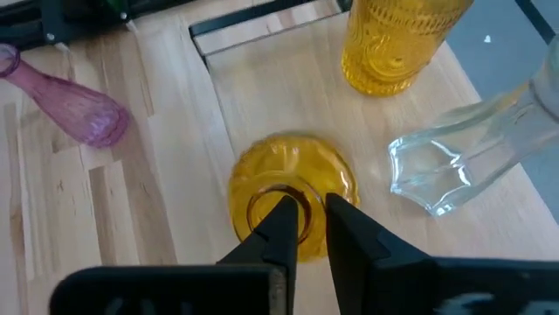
Is the yellow vase @ (398,29) positioned on the right or on the left of the pink vase @ (86,113), as seen in the image?
Options: right | left
right

Relative to where the pink vase @ (86,113) is in the frame, is the yellow vase @ (398,29) up or down?
Options: up | down
up

Seen from the camera, does the pink vase @ (86,113) appear farther or closer than the yellow vase @ (398,29)?
Options: farther | closer
farther

